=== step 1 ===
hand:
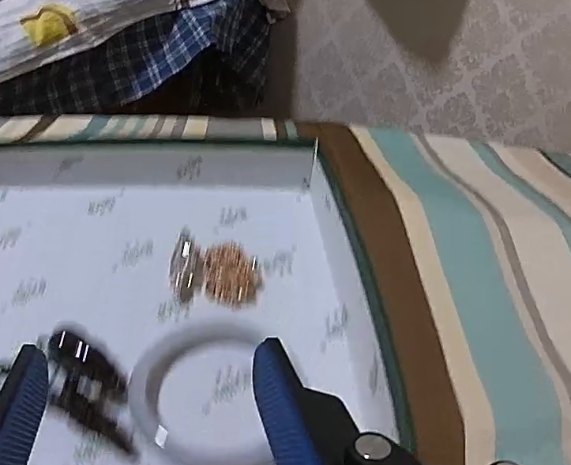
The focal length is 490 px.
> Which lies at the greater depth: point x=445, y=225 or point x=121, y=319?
Point x=445, y=225.
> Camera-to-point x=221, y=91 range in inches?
About 40.1 in.
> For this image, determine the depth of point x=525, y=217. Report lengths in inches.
About 12.1 in.
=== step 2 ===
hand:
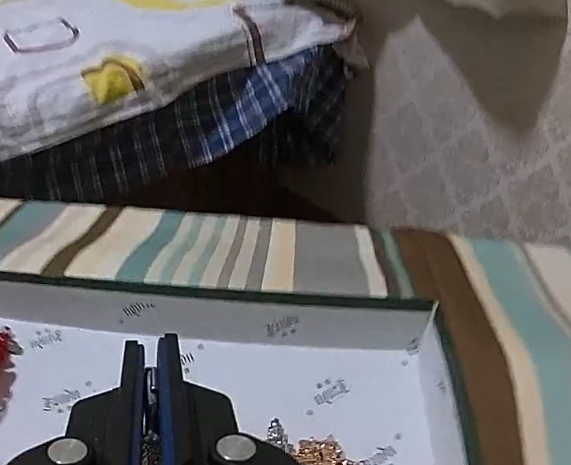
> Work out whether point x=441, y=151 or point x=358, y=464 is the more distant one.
Point x=441, y=151.
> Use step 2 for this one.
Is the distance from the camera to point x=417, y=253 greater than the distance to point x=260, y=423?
Yes.
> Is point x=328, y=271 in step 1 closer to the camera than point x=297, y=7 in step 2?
Yes.
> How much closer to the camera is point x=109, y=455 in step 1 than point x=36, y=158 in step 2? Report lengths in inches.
15.7 in.
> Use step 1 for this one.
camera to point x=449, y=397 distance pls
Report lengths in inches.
About 7.8 in.
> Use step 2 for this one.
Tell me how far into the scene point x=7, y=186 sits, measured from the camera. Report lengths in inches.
About 21.2 in.
